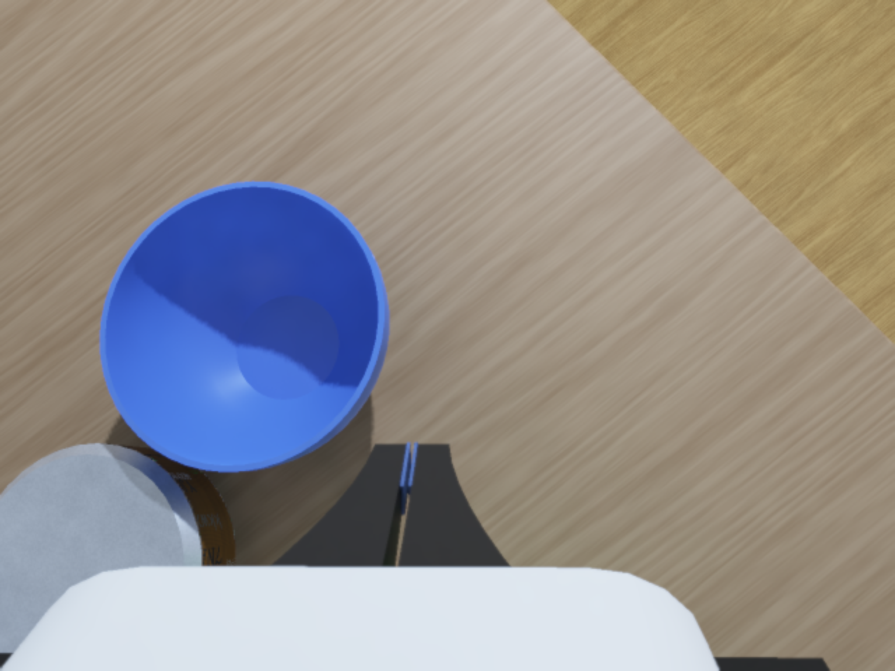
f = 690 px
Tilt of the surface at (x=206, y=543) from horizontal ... 88 deg
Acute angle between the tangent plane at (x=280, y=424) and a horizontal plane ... 43 deg
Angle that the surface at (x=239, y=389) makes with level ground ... 36 deg
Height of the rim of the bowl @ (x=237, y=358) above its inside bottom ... 4.5 cm
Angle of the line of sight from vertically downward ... 14 deg
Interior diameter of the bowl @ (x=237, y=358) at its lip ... 9.4 cm
